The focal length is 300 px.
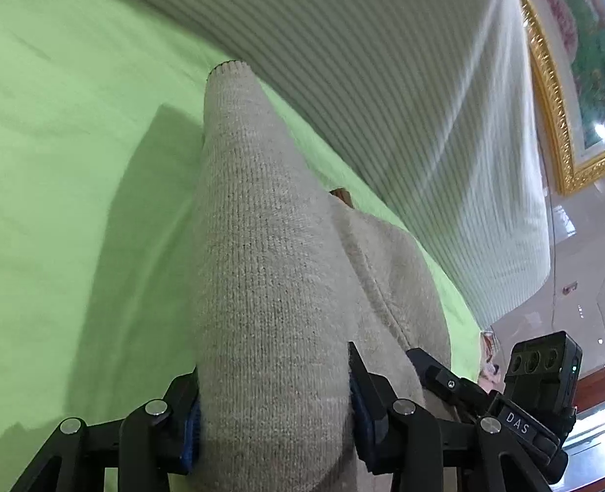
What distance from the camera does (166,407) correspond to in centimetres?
7.1

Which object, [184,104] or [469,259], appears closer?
[184,104]

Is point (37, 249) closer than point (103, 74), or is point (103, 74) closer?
point (37, 249)

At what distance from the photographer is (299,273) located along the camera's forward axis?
101mm

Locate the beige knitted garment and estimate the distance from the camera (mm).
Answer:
[267,256], 99 mm

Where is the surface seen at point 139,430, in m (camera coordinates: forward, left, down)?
(0.059, 0.041, 0.047)

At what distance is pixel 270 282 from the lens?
97 mm

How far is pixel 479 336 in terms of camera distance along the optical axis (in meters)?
0.703

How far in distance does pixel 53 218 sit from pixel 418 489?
175 millimetres

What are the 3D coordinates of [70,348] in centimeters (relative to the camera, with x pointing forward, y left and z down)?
(9.8, 10.0, 4.3)

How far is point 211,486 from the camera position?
0.065 m

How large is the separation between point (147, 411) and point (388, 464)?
2.67 inches

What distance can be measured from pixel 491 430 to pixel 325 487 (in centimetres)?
5.3

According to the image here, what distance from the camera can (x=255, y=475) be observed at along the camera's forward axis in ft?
0.219

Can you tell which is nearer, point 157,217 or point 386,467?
point 386,467

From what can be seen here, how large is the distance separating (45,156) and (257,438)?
0.576ft

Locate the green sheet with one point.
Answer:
(17, 163)

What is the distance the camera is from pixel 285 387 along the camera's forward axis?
3.18 inches

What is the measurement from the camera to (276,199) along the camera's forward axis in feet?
0.363
